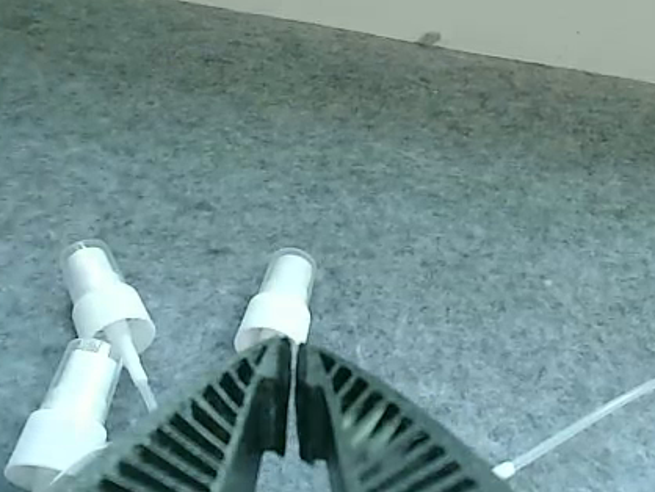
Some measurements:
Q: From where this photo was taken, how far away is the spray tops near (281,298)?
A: Depth: 23.9 cm.
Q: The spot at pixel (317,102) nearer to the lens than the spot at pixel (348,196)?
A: No
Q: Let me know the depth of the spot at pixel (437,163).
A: It's roughly 33.7 cm from the lens.
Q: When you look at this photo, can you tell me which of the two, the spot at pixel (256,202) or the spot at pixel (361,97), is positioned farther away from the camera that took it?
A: The spot at pixel (361,97) is further.
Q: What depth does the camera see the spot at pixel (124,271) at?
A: Estimated at 26.5 cm.
